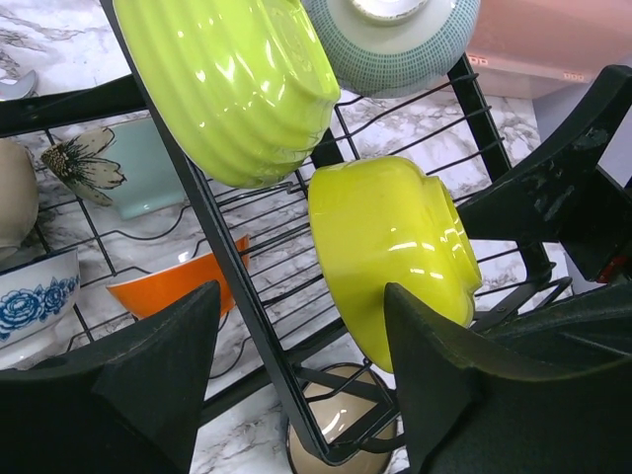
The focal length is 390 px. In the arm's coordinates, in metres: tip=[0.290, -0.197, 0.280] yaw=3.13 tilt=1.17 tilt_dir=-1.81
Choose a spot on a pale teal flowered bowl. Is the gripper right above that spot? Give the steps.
Pale teal flowered bowl: at (138, 173)
Where the gripper would land: (181, 318)
Error right in the picture ≈ -0.056 m
Error up in the picture ≈ 0.096 m
Picture right, in the arm's axes = (cos(yaw), sin(yaw)) = (cos(3.13), sin(3.13)) = (-1.000, 0.012)
Picture up, in the arm's axes = (-sin(yaw), cos(yaw)) = (-0.012, -1.000)
Move = error right × picture right + error up × picture up = -0.056 × (-1.000, 0.012) + 0.096 × (-0.012, -1.000) = (0.055, -0.097) m
New position = tip + move = (0.290, -0.197) + (0.055, -0.097) = (0.345, -0.294) m
Length of the move = √(0.055² + (-0.097)²) = 0.112 m
Lined up (within 0.02 m)? 0.112 ≥ 0.02, so no
